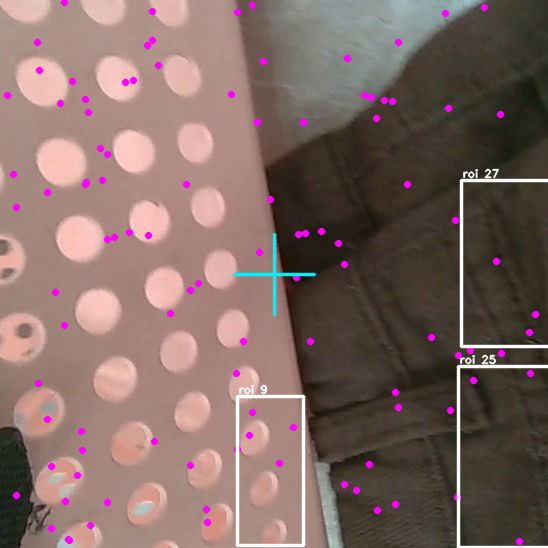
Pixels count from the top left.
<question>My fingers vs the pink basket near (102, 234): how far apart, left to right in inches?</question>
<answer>left 1.5 inches</answer>
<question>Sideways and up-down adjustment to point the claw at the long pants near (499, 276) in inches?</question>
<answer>right 2.0 inches, up 0.4 inches</answer>
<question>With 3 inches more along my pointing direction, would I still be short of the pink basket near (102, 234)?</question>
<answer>no</answer>
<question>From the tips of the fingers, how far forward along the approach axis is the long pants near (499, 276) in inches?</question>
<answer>1.9 inches</answer>
